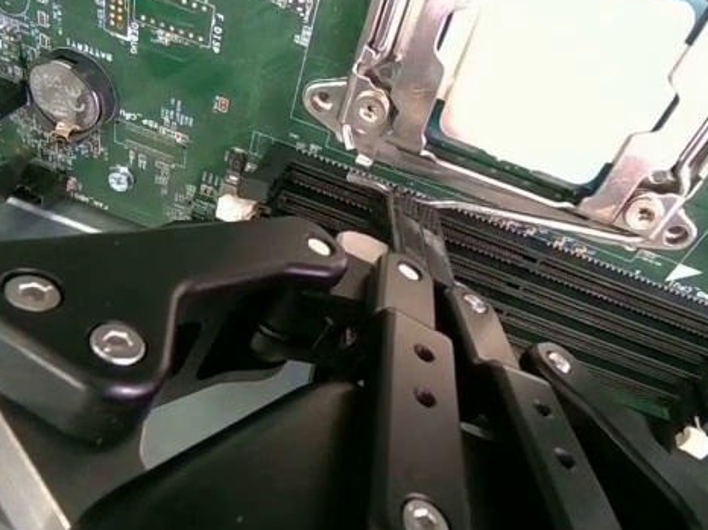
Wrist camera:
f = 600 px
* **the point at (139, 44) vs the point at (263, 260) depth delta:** 5.0 cm
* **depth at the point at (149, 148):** 17.0 cm
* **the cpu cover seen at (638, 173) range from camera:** 13.5 cm
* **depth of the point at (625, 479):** 9.7 cm
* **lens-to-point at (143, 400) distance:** 6.9 cm
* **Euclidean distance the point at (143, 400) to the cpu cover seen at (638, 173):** 11.6 cm
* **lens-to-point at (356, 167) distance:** 15.8 cm
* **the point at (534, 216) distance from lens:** 15.4 cm
